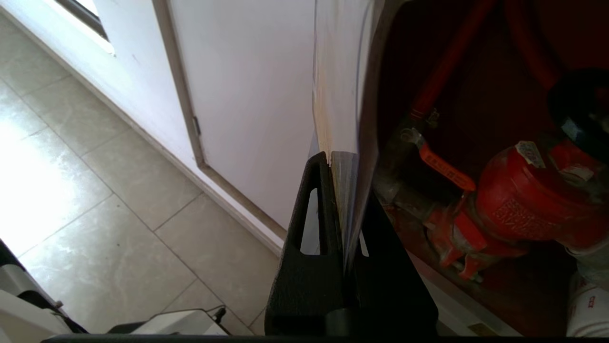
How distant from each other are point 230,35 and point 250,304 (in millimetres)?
1004

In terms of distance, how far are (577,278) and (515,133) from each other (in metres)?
0.212

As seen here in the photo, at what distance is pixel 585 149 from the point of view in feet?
0.837

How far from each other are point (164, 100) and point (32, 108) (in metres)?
1.127

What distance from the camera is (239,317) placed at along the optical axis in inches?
47.82

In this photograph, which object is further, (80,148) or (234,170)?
(80,148)

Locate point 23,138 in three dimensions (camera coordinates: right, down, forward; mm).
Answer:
(-1463, -176, 1576)

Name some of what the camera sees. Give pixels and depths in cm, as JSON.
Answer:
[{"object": "red valve", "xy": [523, 200], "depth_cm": 29.9}]

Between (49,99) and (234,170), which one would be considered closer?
(234,170)

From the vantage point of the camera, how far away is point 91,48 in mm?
1350

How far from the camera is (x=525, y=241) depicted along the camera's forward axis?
35.7cm

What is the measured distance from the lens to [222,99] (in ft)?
3.017

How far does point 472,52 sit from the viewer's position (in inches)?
13.85

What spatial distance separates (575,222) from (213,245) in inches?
50.99

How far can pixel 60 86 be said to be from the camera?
1.797 meters

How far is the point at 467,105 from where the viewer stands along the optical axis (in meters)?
0.396

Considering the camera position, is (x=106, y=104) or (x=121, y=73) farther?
(x=106, y=104)

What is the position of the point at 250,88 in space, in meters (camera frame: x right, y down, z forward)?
(-0.143, -0.215, 0.790)
